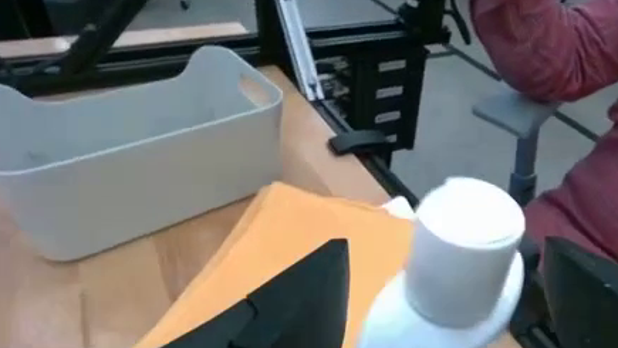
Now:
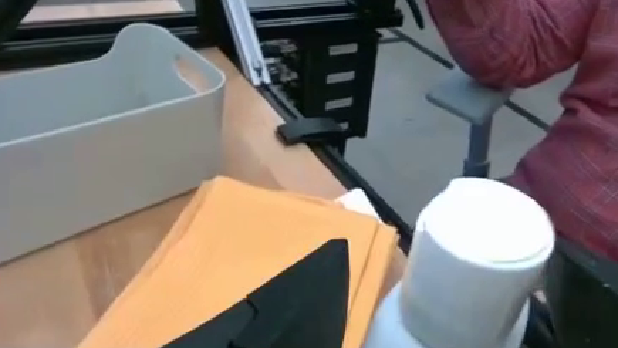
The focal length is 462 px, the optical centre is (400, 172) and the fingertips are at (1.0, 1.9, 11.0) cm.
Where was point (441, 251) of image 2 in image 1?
[430, 235]
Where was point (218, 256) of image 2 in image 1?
[273, 254]
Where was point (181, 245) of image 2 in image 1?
[241, 244]
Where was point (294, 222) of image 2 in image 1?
[342, 226]
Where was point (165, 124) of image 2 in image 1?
[230, 136]
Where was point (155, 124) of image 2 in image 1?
[221, 136]
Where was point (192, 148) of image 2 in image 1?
[251, 158]
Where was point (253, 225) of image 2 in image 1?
[305, 227]
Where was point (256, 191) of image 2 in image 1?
[308, 196]
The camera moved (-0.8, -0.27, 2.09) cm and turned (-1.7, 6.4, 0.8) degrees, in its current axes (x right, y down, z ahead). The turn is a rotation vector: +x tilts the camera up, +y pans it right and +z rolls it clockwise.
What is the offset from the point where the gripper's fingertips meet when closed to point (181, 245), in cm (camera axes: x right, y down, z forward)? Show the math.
In image 1: (241, 244)
Lens distortion: small
Corrected for the turn = (241, 244) rotated by (1.7, -6.4, -0.8) degrees = (183, 236)
Parallax in y = 236 - 245 = -9 px, too small to triangulate
Depth by eye: about 26.8 cm
Right of the camera = (x - centre x) * depth / focal length = (181 - 400) * 26.8 / 462 = -12.7 cm
Down from the camera = (y - centre y) * depth / focal length = (245 - 172) * 26.8 / 462 = 4.2 cm
From the fingertips = (right, down, depth) - fingertips = (-12.7, 4.2, 26.8) - (1.0, 1.9, 11.0) = (-13.7, 2.3, 15.8) cm
Is that point where the fingertips would close? no
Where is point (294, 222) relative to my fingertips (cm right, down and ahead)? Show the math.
In image 1: (342, 226)
Lens distortion: small
Corrected for the turn = (342, 226) rotated by (1.7, -6.4, -0.8) degrees = (290, 214)
Parallax in y = 214 - 222 = -8 px, too small to triangulate
Depth by eye: about 28.4 cm
Right of the camera = (x - centre x) * depth / focal length = (294 - 400) * 28.4 / 462 = -6.5 cm
Down from the camera = (y - centre y) * depth / focal length = (222 - 172) * 28.4 / 462 = 3.1 cm
From the fingertips = (right, down, depth) - fingertips = (-6.5, 3.1, 28.4) - (1.0, 1.9, 11.0) = (-7.5, 1.2, 17.4) cm
Is that point where the fingertips would close? no
